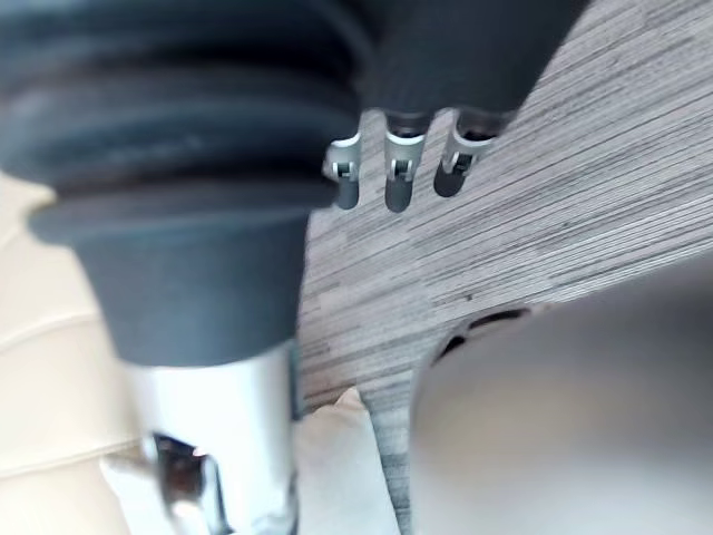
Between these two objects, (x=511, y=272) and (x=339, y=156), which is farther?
(x=511, y=272)

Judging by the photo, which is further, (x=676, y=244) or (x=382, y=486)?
(x=382, y=486)

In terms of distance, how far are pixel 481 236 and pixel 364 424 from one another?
371 millimetres

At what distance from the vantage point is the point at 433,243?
1.949ft

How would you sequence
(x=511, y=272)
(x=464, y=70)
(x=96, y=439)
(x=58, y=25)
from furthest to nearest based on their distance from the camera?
(x=511, y=272)
(x=96, y=439)
(x=464, y=70)
(x=58, y=25)

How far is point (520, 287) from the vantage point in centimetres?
51.7

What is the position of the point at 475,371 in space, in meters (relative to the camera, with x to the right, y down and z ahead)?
(0.024, 0.017, 0.062)

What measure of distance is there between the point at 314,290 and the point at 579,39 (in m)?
0.619

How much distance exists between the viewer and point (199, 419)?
2.67 inches

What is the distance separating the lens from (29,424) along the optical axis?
0.449 metres

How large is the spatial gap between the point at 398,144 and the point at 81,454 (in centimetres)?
52.1

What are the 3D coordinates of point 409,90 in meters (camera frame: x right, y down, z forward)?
(0.013, -0.039, 0.070)

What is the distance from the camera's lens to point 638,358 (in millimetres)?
48

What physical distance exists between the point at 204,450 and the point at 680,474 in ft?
0.254

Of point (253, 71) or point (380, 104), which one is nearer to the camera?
point (253, 71)

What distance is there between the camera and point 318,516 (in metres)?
0.420

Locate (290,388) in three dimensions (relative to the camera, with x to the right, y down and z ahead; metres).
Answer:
(-0.014, 0.026, 0.081)

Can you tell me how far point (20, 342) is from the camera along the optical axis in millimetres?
500

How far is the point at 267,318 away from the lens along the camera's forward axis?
67 millimetres

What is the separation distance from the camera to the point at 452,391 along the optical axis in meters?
0.064

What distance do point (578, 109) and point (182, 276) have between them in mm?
651

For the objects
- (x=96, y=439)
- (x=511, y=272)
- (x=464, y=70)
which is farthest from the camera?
(x=511, y=272)

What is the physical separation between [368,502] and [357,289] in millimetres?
349
